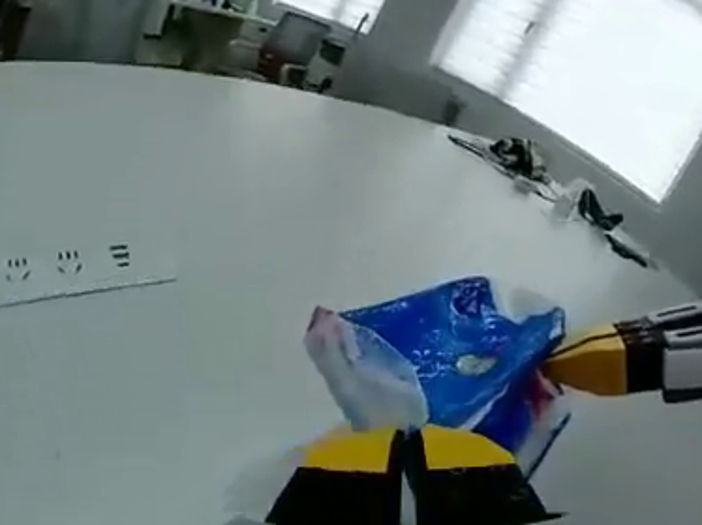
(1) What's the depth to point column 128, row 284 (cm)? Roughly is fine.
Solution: 24 cm
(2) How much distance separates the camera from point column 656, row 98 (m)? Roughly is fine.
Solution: 1.47 m
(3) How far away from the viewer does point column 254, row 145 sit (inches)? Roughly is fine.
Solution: 20 in
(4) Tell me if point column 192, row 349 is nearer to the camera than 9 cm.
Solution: no
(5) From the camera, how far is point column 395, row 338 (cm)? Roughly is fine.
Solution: 17 cm
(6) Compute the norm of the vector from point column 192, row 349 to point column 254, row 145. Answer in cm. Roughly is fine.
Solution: 36 cm
